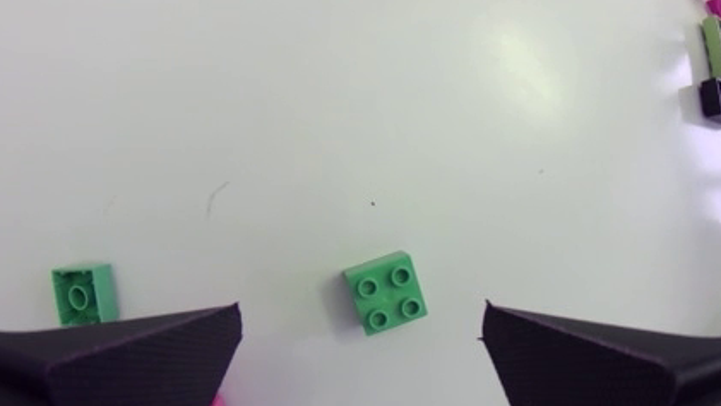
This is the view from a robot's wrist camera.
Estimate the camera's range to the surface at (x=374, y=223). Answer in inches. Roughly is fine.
Looks like 8 inches.
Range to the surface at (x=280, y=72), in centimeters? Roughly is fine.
It's about 19 centimeters away.
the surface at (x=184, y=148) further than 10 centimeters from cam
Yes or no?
yes
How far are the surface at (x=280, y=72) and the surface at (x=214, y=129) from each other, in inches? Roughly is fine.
That's roughly 2 inches.
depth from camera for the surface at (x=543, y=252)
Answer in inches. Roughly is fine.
About 8 inches.
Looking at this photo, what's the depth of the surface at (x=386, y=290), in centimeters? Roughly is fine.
It's roughly 18 centimeters from the lens.
